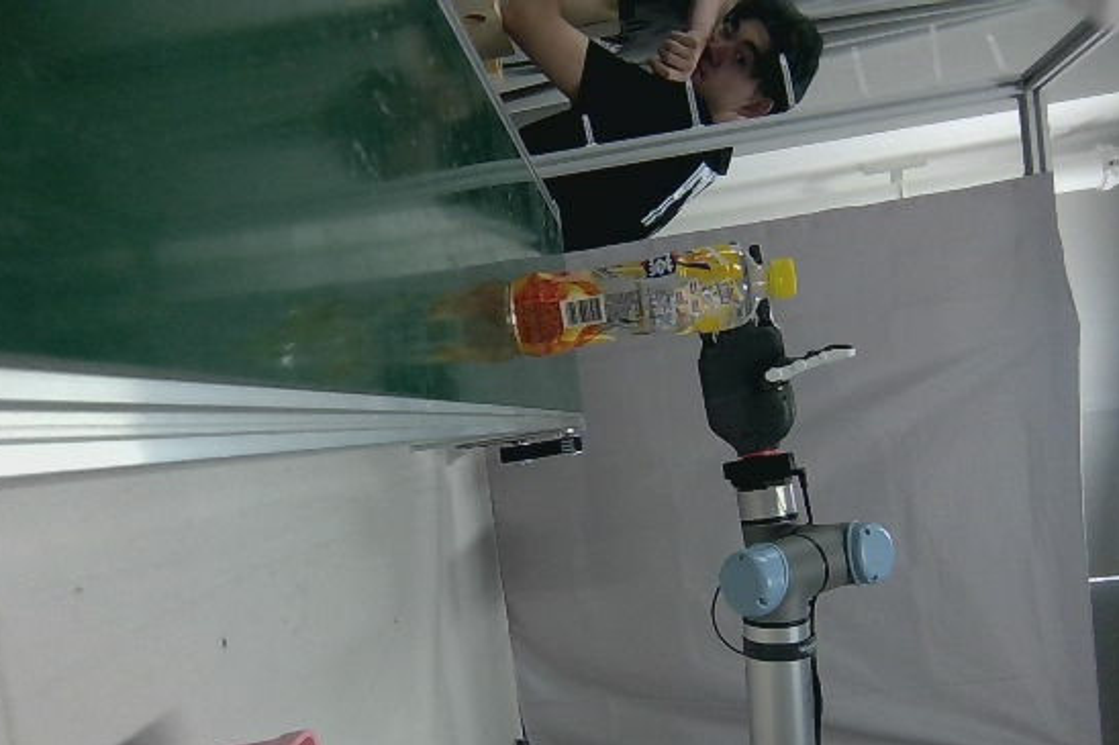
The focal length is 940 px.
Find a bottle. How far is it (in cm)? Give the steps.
Location: (701, 290)
Edges: (647, 259), (658, 332)
Apparent size = sqrt((658 - 647)^2 + (332 - 259)^2) = 74 px
Actual size ≈ 6.1 cm
Depth = focal length * actual size / apparent size = 940 * 6.1 / 74 = 77.5 cm
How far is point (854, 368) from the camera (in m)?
1.495
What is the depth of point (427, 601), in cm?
113.1
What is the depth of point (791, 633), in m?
1.055
